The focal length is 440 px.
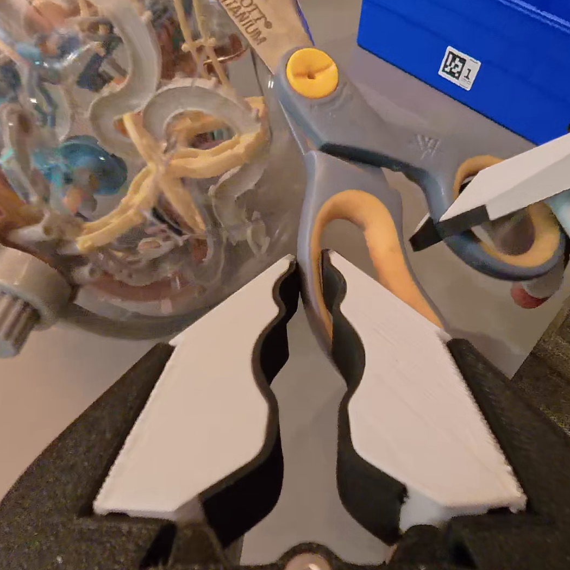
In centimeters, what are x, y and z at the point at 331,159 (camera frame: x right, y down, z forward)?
(1.6, -4.0, 14.1)

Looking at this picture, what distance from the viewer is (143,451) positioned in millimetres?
72

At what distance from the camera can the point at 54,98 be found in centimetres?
13.3

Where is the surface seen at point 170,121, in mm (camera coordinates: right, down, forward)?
(-35, -52, 144)

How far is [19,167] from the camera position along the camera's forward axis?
0.137 meters

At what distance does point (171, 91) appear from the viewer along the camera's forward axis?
0.139 meters

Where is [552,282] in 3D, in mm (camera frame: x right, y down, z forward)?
(115, -1, 179)

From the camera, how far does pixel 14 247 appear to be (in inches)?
5.67

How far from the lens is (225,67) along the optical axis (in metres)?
0.151

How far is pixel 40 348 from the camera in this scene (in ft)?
0.829

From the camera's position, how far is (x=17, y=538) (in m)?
0.061

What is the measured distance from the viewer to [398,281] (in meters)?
0.136
